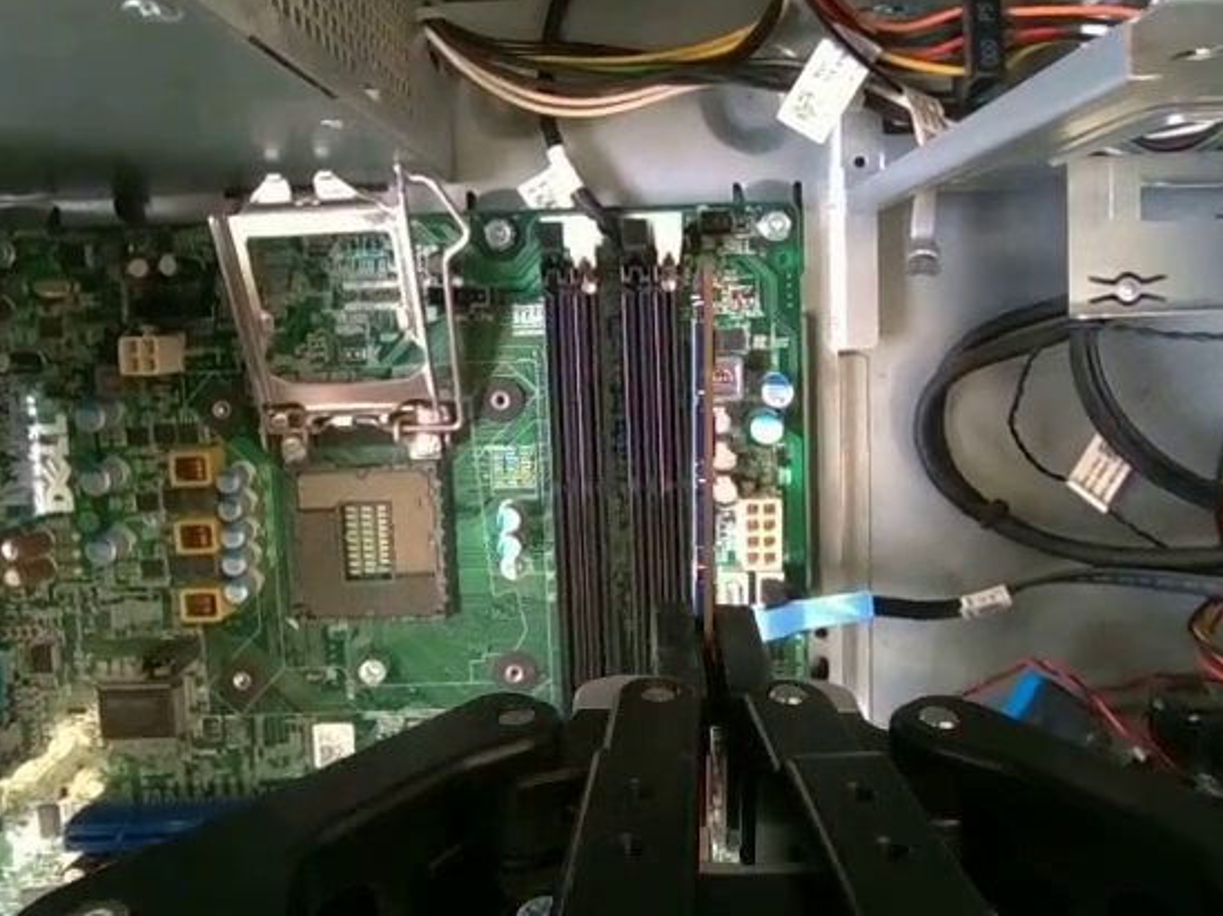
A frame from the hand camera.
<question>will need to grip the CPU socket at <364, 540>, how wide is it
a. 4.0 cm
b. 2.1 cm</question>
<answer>a</answer>
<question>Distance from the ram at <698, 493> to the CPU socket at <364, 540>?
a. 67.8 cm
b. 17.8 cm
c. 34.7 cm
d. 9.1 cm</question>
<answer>d</answer>
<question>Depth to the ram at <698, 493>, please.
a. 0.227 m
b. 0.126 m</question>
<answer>a</answer>
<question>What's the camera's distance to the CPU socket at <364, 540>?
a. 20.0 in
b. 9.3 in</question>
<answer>b</answer>
